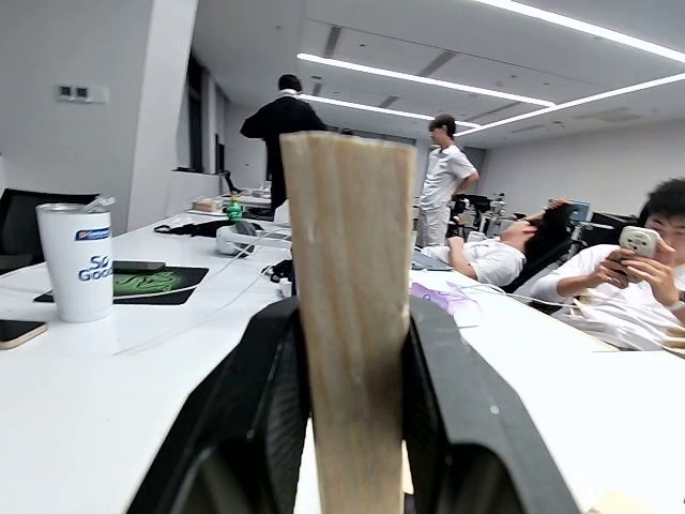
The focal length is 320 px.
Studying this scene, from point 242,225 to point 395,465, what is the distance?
3.426 feet

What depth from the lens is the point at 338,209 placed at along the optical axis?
6.5cm

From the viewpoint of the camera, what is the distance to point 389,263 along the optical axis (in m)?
0.067

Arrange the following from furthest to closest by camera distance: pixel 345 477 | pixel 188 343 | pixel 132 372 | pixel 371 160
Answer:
pixel 188 343 > pixel 132 372 > pixel 345 477 > pixel 371 160

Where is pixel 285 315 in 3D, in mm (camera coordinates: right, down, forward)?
(-15, 8, 75)

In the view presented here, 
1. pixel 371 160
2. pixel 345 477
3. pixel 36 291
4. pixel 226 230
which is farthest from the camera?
pixel 226 230

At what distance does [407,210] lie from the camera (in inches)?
2.57

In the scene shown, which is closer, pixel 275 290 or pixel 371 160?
pixel 371 160

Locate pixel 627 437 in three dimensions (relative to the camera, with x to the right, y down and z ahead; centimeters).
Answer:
(31.3, 17.7, 36.2)

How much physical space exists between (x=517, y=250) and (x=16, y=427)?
1.722 meters

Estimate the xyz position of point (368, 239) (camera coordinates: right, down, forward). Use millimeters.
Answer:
(4, -8, 66)

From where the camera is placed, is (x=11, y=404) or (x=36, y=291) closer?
(x=11, y=404)

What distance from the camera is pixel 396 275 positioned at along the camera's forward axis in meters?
0.068

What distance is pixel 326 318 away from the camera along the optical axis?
70 mm

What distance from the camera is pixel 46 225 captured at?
45.2cm

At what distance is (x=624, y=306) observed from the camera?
1052 mm

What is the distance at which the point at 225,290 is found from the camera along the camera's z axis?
0.711 meters

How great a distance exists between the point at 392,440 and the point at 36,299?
2.393 ft

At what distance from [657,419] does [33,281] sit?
1.051 meters

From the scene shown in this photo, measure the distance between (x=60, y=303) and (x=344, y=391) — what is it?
603 millimetres

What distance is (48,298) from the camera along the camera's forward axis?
56.8 cm

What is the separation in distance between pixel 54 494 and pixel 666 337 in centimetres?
135.9
